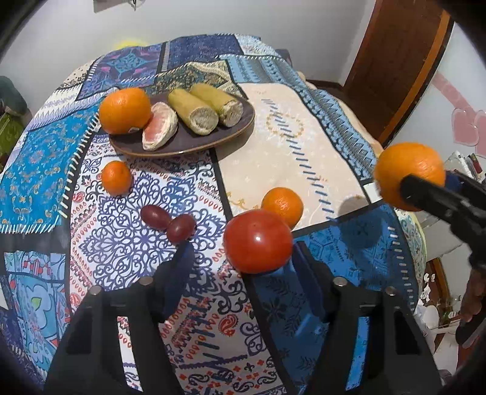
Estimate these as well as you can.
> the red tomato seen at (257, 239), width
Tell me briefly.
Approximately 1.8 in.
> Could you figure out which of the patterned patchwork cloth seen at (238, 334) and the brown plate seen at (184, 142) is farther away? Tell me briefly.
The brown plate, it's more distant.
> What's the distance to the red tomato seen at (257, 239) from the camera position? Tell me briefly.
Looks like 4.4 in.
